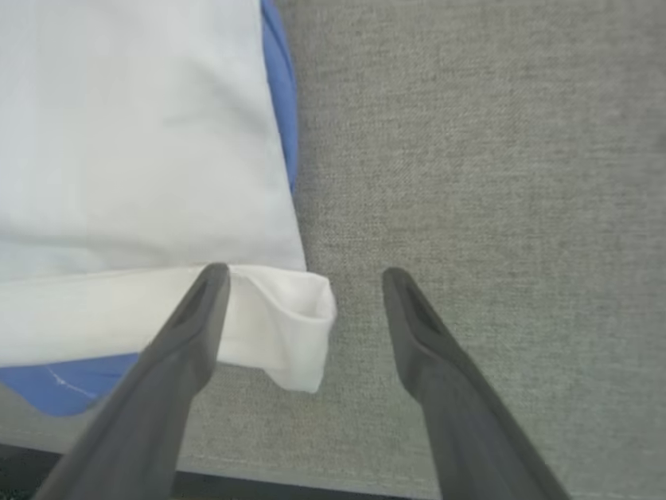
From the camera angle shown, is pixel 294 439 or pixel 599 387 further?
pixel 294 439

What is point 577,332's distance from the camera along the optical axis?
112 mm

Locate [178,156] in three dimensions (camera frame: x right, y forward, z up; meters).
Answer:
(-0.051, 0.124, 0.031)

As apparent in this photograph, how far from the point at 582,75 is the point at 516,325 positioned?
0.07 m

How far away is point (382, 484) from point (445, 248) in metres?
0.08

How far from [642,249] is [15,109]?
0.665 feet

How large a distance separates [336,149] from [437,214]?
3.6 centimetres

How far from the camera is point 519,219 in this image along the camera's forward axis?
114mm

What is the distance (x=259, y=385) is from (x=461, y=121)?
10.6 centimetres

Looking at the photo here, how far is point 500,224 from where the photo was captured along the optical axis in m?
0.12

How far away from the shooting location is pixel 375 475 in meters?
0.13

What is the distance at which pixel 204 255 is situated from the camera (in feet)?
0.41

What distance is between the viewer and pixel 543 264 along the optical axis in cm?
11.4

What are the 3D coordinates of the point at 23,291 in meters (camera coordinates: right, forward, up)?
(-0.116, 0.135, -0.016)

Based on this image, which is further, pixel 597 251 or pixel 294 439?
pixel 294 439

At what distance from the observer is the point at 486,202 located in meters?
0.12

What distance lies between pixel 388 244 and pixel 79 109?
0.12 metres

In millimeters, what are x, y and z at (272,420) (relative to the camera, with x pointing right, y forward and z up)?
(-20, 134, -59)

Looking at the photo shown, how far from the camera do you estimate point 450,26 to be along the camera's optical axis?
11.7 centimetres

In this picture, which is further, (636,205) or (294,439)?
(294,439)

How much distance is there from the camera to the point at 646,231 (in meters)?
0.11
